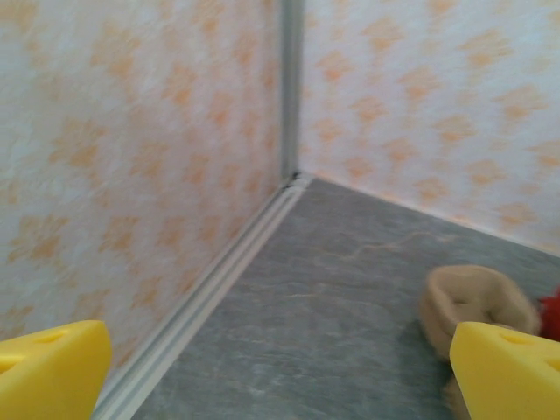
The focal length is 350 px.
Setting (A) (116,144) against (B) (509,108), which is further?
(B) (509,108)

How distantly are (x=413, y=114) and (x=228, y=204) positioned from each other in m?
0.35

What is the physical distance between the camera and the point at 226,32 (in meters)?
0.46

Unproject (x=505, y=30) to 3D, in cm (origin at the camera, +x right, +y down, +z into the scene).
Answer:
(30.1, -23.7, 44.7)

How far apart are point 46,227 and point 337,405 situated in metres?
0.38

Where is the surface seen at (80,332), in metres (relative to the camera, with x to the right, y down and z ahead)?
(-0.047, 0.029, 0.082)

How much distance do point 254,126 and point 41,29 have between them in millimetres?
367

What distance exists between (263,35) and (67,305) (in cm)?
46.0

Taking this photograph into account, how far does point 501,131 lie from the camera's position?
52.1cm

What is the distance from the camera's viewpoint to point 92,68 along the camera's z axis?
1.016 ft

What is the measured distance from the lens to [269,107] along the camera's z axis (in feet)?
2.05

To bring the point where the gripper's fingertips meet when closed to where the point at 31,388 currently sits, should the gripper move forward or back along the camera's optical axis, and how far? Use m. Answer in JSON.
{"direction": "back", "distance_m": 0.028}

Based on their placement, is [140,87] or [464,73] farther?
[464,73]

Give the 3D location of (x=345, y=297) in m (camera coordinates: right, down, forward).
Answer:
(0.104, 0.131, 0.517)

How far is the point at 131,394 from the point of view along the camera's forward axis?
434mm

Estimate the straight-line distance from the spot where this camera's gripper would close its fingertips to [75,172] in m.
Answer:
0.32

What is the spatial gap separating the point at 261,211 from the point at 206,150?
0.23 meters

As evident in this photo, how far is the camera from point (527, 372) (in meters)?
0.07

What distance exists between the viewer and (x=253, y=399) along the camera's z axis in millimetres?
418

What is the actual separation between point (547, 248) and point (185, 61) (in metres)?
0.65

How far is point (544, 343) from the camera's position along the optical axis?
0.08 metres

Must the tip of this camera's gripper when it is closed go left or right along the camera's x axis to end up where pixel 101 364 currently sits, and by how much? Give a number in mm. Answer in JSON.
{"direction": "left", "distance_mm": 47}

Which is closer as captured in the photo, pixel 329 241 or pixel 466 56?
pixel 466 56

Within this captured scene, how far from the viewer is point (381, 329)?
1.574 ft

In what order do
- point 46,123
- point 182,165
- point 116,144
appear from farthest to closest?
point 182,165, point 116,144, point 46,123

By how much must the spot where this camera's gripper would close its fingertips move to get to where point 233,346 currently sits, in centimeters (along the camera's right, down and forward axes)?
(-5.9, 15.0, 37.2)

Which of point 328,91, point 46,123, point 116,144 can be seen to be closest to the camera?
point 46,123
